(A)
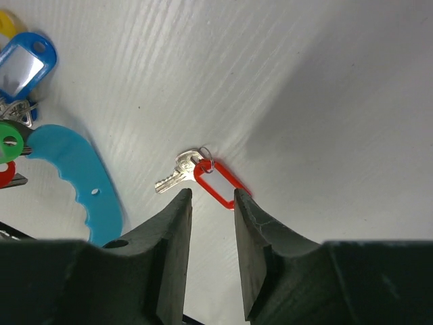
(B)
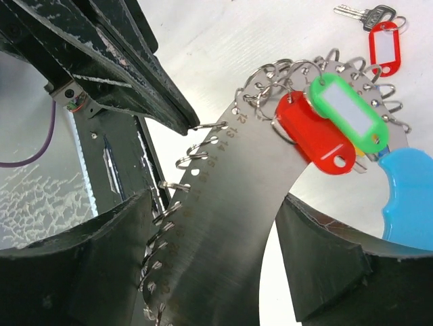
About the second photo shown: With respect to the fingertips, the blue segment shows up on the right side of the frame.
